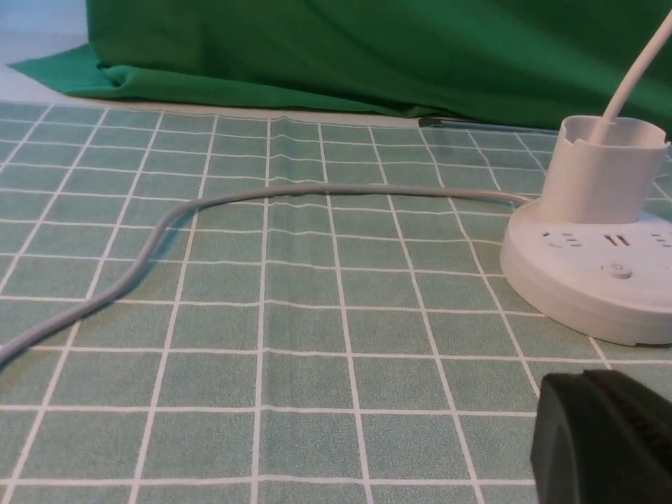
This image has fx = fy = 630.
Input: How much distance lies between point (458, 430) and point (124, 204), point to point? [millimeters]
Output: 284 mm
Input: camera distance: point (124, 204) less than point (458, 430)? Return a boolean.
Output: false
Input: Okay, point (600, 458) versus point (360, 239): which one's closer to the camera?
Output: point (600, 458)
Input: What's the camera depth reading for point (390, 335)? [millimeters]
Output: 360 mm
Input: point (421, 131) vs point (225, 365), which is further away
Output: point (421, 131)
Input: Kindly provide the distance between point (600, 458) and point (421, 131). [millimeters]
Output: 545 mm
